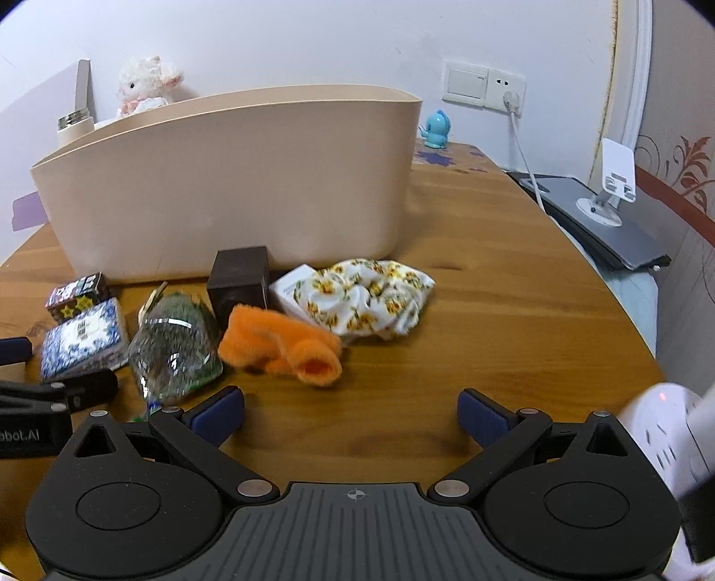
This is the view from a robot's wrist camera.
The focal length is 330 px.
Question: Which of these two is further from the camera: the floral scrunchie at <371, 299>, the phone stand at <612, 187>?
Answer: The phone stand, it's more distant.

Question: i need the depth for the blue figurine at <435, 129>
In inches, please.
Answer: It's roughly 19.9 in from the lens.

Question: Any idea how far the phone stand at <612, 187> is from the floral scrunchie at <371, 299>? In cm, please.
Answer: Straight line: 49.5 cm.

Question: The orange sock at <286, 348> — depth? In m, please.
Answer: Approximately 0.148 m.

